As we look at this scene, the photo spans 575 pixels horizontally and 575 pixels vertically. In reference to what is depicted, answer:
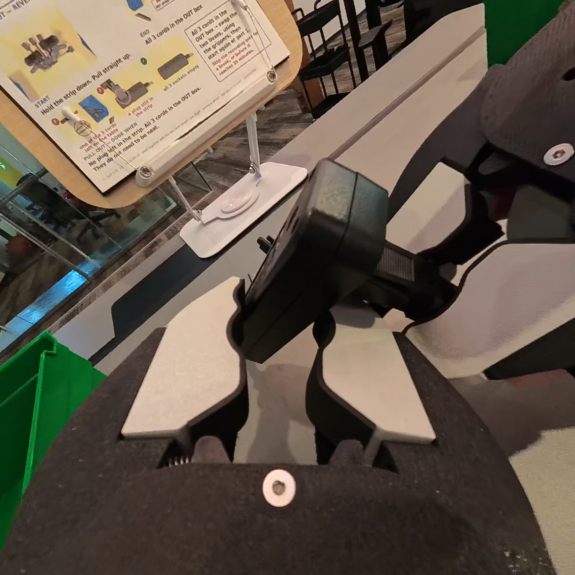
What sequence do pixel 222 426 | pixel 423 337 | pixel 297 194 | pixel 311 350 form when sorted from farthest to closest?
pixel 297 194 → pixel 311 350 → pixel 423 337 → pixel 222 426

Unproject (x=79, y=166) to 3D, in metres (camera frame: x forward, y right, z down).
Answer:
(0.294, -0.225, -0.129)

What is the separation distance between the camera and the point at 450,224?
10.1 centimetres

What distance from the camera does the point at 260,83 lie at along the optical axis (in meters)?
0.332

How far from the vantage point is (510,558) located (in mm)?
44

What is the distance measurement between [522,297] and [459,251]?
0.106 feet

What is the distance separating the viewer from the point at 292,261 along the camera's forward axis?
0.257 ft

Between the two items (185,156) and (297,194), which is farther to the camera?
(297,194)

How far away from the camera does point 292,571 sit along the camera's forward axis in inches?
1.51

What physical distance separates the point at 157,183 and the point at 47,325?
3.043 m

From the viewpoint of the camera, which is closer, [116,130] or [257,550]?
[257,550]

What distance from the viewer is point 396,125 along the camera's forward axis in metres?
0.424

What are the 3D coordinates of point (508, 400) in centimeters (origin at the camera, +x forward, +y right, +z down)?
(15.9, 12.9, 6.7)

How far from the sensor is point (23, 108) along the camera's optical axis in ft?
0.904

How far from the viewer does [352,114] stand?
1.725ft

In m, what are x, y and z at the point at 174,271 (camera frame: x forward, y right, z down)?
(0.437, -0.184, -0.023)

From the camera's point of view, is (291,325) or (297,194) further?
(297,194)

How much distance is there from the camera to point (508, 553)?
44 millimetres

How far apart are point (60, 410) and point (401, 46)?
11.883 feet

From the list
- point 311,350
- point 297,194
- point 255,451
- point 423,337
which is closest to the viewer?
point 423,337

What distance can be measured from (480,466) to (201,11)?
1.487 ft

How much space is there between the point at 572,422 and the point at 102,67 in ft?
1.578

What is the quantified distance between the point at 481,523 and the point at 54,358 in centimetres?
29.8
